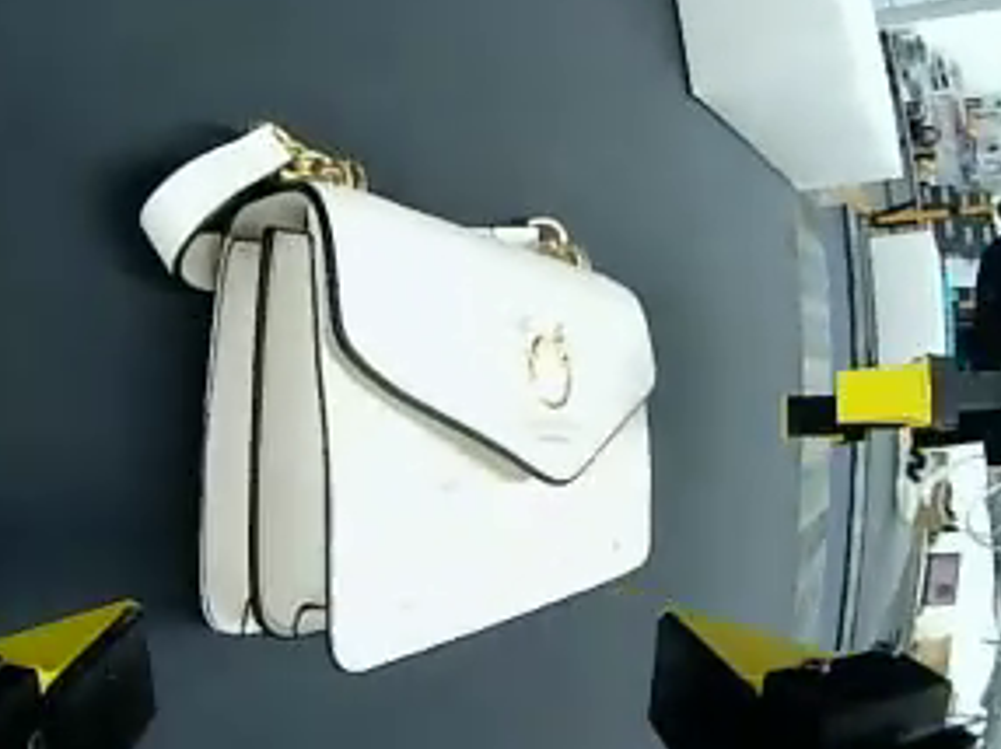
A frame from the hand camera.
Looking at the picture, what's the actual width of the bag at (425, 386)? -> 13.7 centimeters
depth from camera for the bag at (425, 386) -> 21.7 centimeters
